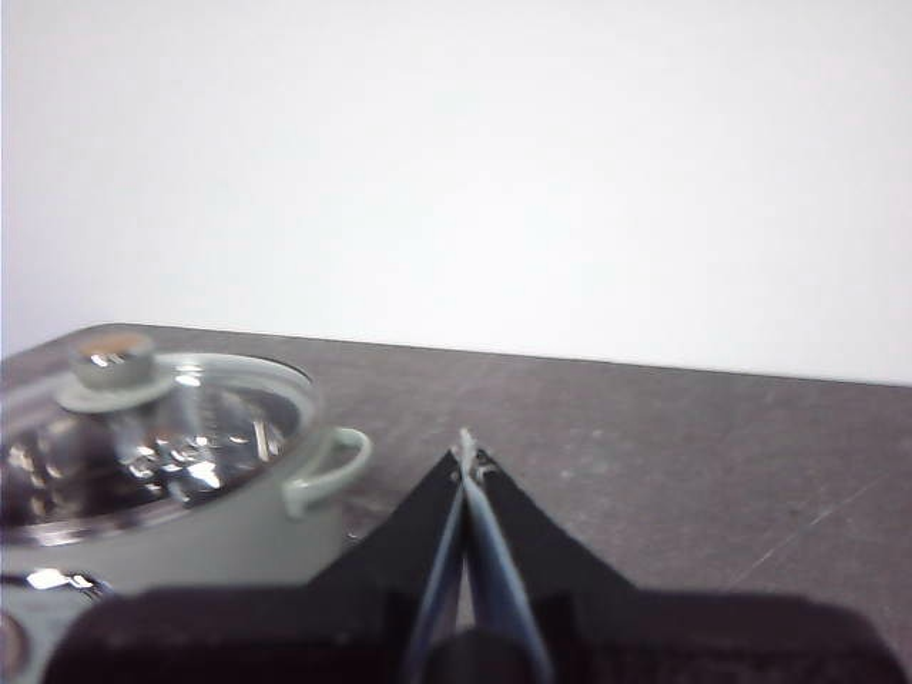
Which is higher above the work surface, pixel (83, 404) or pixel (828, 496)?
Pixel (83, 404)
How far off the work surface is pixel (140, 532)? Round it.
Approximately 5 inches
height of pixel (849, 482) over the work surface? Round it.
Approximately 0 inches
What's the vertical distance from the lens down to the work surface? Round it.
Approximately 13 inches
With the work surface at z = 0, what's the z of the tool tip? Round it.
Approximately 10 inches
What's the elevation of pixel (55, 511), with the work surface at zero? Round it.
Approximately 3 inches
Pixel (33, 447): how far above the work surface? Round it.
Approximately 4 inches
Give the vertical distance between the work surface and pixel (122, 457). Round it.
Approximately 3 inches
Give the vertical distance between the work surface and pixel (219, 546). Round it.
Approximately 4 inches
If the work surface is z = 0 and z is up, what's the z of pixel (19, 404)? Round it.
Approximately 5 inches
